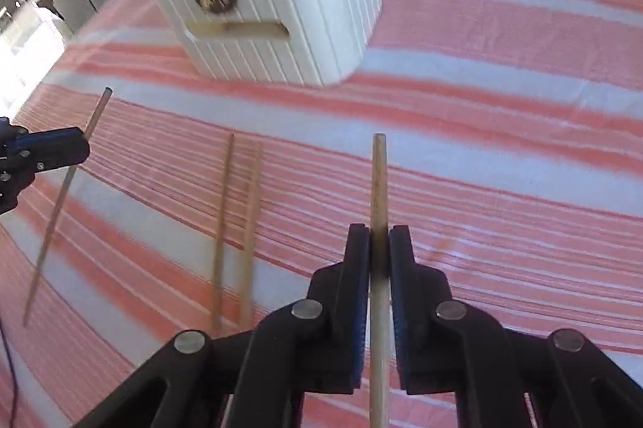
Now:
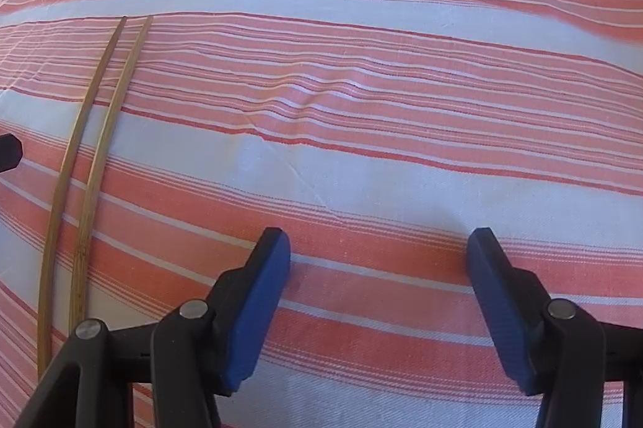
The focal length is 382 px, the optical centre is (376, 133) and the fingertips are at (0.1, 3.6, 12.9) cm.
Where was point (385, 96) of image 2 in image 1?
[480, 266]
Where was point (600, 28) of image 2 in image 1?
out of view
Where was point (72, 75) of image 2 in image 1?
[192, 197]
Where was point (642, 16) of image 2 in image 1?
out of view
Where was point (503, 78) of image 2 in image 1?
[575, 247]
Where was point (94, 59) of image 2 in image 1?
[211, 181]
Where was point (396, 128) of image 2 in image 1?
[487, 299]
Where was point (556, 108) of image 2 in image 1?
[612, 279]
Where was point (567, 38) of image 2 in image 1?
[637, 198]
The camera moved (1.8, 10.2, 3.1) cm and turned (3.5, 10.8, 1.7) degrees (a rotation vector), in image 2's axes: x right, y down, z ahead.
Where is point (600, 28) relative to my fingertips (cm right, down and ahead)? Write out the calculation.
In image 1: out of view, so can't triangulate
Depth ≈ 19.9 cm
Right of the camera ≈ 13.8 cm
Down from the camera ≈ -6.5 cm
Offset = (right, down, depth) − fingertips = (13.8, -6.5, 19.9) − (0.1, 3.6, 12.9) = (13.7, -10.1, 7.0) cm
Between the fingers? no
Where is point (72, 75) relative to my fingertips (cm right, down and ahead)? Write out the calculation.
In image 1: (192, 197)
Lens distortion: too large to triangulate
Depth ≈ 18.4 cm
Right of the camera ≈ -19.3 cm
Down from the camera ≈ -3.7 cm
Offset = (right, down, depth) − fingertips = (-19.3, -3.7, 18.4) − (0.1, 3.6, 12.9) = (-19.4, -7.3, 5.5) cm
Between the fingers? no
